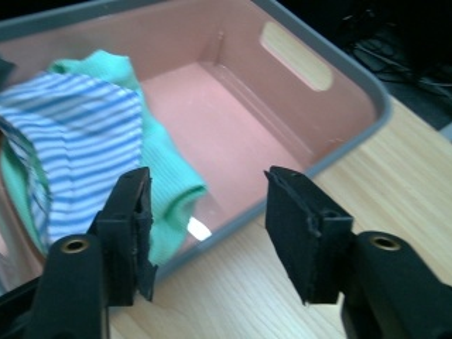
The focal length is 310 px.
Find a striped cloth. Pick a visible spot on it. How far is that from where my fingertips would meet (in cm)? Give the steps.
Where the fingertips would meet: pixel (207, 187), depth ~ 11.2 cm
Striped cloth: pixel (68, 116), depth ~ 23.2 cm
Ahead = object depth - fingertip depth = 23.2 - 11.2 = 12.0 cm
Right of the fingertips ~ -9.5 cm
Down from the fingertips ~ -4.6 cm
Total distance = sqrt(ahead**2 + right**2 + down**2) = sqrt(12.0**2 + (-9.5)**2 + (-4.6)**2) = 16.0 cm
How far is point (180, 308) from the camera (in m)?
0.21
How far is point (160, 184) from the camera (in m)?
0.22
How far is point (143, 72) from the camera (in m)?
0.31
